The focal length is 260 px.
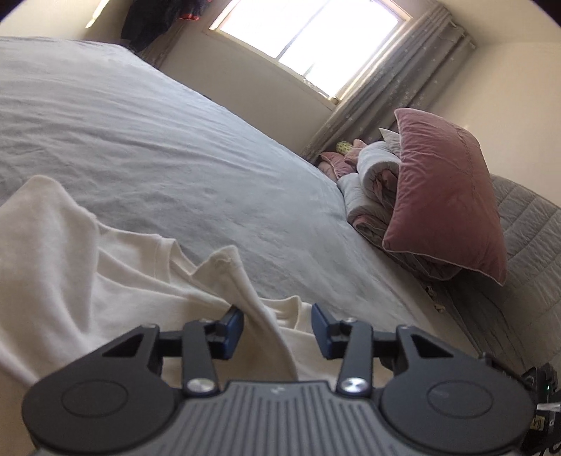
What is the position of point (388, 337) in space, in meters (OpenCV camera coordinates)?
(0.043, 0.035, 0.091)

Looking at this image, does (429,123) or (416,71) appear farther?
(416,71)

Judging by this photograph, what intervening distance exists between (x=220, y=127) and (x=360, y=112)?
167.6cm

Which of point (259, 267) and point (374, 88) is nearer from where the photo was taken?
point (259, 267)

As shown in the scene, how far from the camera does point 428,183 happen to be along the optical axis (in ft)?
2.078

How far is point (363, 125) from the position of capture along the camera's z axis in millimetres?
2025

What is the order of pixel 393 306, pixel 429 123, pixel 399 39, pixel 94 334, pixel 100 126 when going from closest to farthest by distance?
1. pixel 94 334
2. pixel 100 126
3. pixel 393 306
4. pixel 429 123
5. pixel 399 39

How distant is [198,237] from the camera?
27.5 cm

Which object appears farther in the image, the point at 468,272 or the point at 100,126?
the point at 468,272

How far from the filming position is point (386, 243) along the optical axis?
0.686m

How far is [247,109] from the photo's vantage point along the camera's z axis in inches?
83.23

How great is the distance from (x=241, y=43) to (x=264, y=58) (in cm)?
26.2

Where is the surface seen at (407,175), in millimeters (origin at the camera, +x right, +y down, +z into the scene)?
(389, -213, 694)

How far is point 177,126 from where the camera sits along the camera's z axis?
0.520 meters

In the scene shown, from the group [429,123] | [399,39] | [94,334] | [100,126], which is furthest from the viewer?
[399,39]

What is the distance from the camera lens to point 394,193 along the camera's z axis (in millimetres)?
795

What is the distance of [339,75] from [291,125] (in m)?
0.749

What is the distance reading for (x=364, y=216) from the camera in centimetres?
81.8

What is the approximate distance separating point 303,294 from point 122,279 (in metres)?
0.216

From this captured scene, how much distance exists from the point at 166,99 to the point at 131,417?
86.6 centimetres

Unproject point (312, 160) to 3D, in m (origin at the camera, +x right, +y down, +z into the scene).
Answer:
(0.300, -0.742, 2.160)

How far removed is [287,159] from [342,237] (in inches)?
21.07

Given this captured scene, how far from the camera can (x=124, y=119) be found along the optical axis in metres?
0.381
